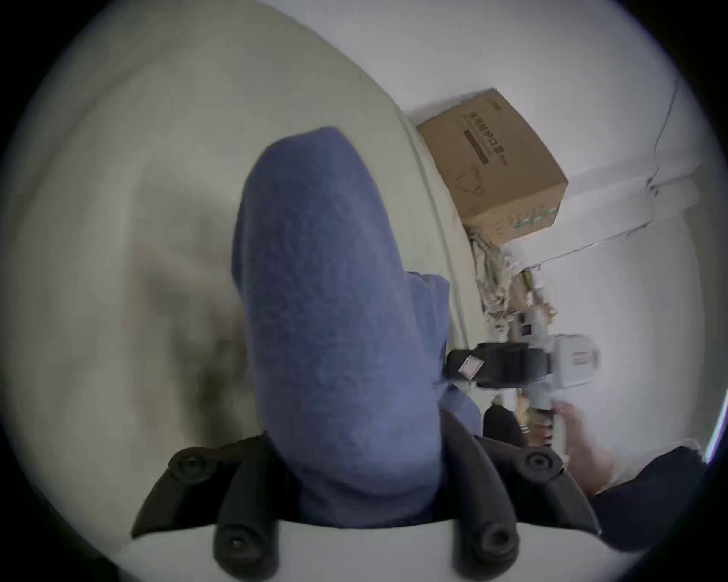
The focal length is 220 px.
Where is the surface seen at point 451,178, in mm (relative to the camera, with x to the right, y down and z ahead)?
(366, -476, 776)

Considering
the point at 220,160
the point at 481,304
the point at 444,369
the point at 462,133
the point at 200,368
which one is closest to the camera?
the point at 200,368

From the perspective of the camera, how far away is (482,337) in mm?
482

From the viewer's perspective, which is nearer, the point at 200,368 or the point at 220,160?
the point at 200,368

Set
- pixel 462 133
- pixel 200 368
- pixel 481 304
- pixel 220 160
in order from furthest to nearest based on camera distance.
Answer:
pixel 462 133 > pixel 481 304 > pixel 220 160 > pixel 200 368

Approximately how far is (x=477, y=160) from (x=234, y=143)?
93.6cm

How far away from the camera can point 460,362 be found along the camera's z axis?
7.46 inches

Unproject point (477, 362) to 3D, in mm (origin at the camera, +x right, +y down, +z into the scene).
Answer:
(109, 68, 184)

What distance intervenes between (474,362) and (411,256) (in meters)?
0.130

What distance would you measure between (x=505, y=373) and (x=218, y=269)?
234 mm

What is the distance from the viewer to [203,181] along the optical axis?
0.075m

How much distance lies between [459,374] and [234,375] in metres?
0.191

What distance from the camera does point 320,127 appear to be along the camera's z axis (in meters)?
0.164

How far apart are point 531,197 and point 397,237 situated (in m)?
0.764

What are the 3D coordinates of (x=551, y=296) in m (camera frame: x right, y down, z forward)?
(2.608, 0.066, 2.273)

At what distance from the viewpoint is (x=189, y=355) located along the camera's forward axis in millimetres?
60

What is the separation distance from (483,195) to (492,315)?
45.7cm

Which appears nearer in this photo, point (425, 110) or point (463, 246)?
point (463, 246)

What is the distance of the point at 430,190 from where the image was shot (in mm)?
441

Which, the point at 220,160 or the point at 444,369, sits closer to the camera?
the point at 220,160

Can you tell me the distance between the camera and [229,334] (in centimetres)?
7.5

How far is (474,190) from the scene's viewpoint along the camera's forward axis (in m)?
0.720

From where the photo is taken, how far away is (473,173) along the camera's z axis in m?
0.717
